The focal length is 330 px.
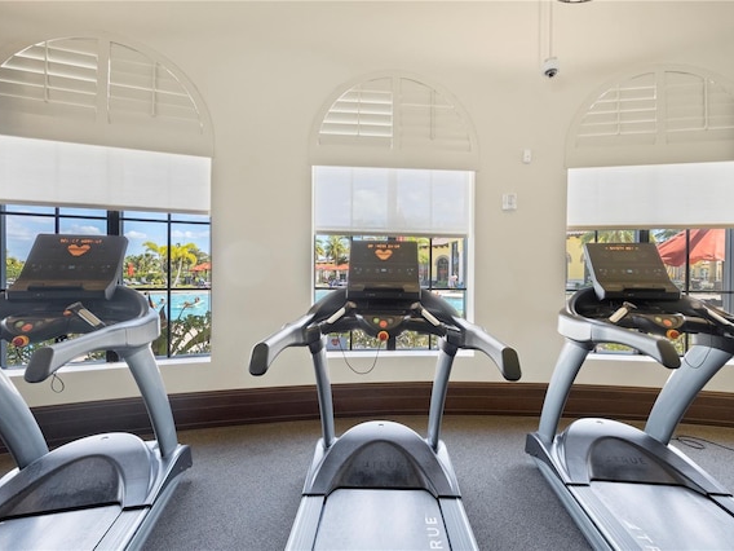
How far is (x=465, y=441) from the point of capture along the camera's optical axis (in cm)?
252

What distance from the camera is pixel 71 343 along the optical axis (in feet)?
4.11

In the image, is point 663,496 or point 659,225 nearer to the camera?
point 663,496

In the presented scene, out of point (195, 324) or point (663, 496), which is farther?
point (195, 324)

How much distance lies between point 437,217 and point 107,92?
9.20ft

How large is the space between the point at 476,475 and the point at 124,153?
3.49 metres

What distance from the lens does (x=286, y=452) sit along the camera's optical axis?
239 centimetres

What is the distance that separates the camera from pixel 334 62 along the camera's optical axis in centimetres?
286

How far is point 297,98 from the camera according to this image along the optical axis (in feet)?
9.35

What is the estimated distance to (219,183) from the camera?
277cm

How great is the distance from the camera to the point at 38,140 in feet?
8.19

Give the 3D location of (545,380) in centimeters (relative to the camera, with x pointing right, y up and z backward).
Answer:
(161, -95, -293)

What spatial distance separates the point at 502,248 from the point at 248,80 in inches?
103

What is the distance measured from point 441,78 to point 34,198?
11.1 ft

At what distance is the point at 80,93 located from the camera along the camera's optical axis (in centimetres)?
254

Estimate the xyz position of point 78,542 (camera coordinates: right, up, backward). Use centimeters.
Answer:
(-124, -114, -144)

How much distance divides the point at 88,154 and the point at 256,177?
1.23 metres

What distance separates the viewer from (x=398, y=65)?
290cm

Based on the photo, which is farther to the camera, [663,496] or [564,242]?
[564,242]

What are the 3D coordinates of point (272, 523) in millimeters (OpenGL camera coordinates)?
(-490, -1285, -1720)

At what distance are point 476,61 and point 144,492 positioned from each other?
3838mm
